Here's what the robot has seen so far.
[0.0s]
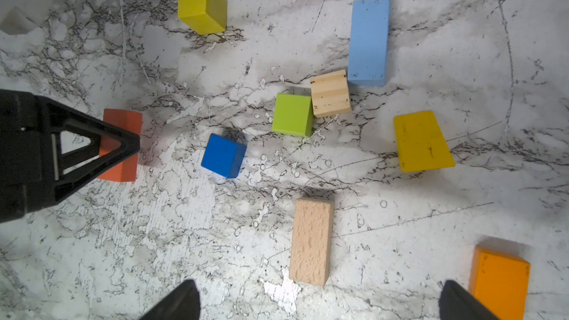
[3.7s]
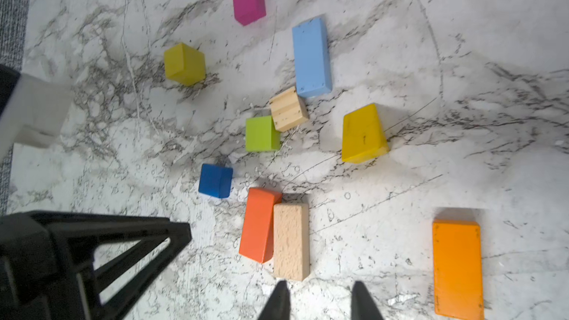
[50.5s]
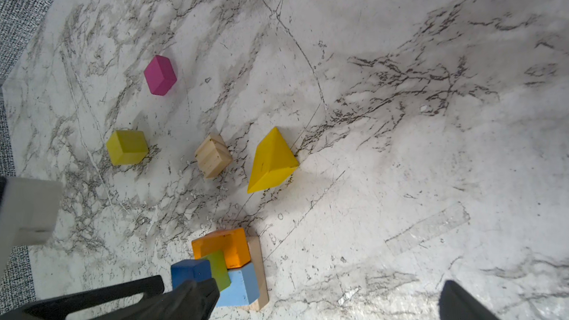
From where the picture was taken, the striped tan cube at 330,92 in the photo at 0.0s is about 8 in away.
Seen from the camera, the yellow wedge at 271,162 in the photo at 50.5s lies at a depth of 7 in.
